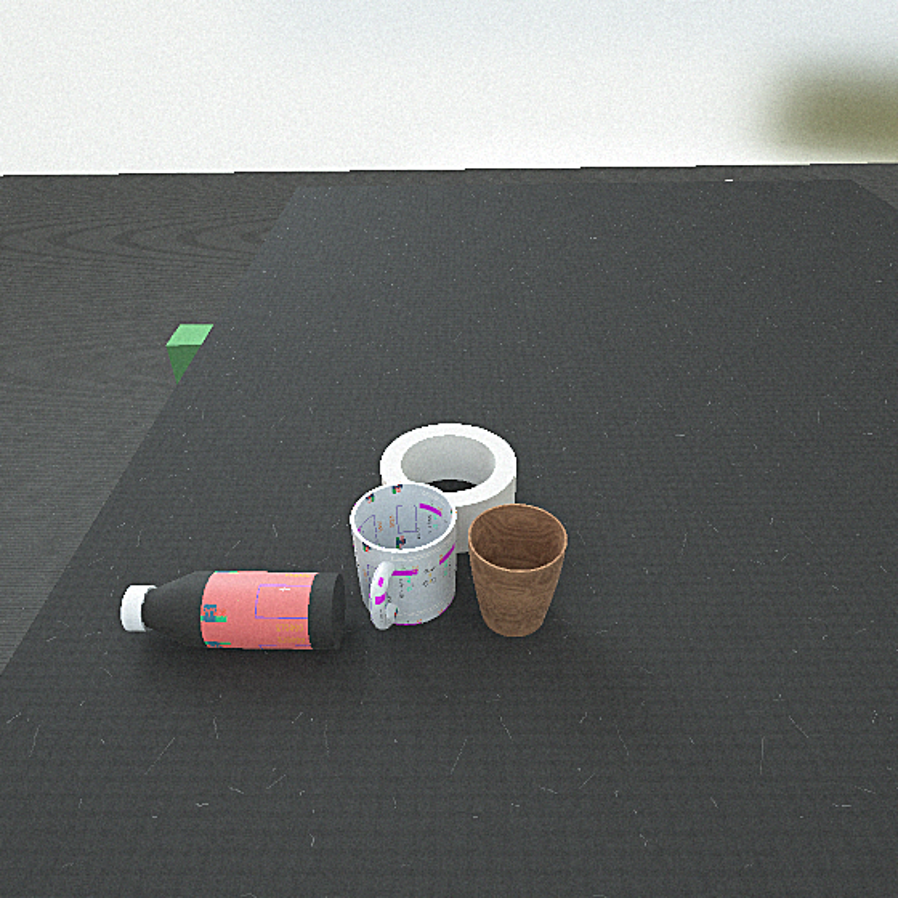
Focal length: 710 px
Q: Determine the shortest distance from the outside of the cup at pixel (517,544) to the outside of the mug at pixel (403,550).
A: Approx. 1.1 centimetres.
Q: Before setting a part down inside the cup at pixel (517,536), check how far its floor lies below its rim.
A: Approx. 7.1 centimetres.
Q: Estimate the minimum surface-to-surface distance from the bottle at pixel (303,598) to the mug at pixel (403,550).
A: Approx. 1.1 centimetres.
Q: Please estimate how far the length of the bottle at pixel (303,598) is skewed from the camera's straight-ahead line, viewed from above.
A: Approx. 88°.
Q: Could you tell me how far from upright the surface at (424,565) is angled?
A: Approx. 1°.
